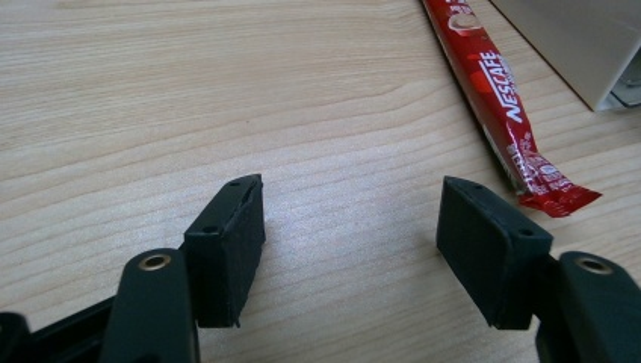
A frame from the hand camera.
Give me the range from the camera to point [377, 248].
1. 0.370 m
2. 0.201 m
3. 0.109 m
3

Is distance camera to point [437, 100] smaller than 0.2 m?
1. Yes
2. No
1

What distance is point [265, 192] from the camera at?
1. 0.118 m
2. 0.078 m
1

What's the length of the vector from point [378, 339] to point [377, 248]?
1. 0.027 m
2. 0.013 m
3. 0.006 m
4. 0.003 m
1

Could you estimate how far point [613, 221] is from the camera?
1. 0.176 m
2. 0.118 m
2

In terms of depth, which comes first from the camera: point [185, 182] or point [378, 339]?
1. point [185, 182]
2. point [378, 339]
2

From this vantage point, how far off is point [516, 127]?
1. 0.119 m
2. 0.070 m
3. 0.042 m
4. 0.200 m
1

